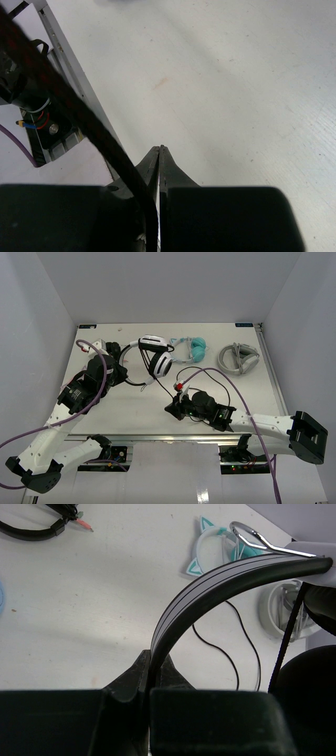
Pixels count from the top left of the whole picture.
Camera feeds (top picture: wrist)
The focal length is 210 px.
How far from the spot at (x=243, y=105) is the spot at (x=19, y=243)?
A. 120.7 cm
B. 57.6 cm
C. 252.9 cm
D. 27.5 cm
D
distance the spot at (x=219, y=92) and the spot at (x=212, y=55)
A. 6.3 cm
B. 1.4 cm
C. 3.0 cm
A
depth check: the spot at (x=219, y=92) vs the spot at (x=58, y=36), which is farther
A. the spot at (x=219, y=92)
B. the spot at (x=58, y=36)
B
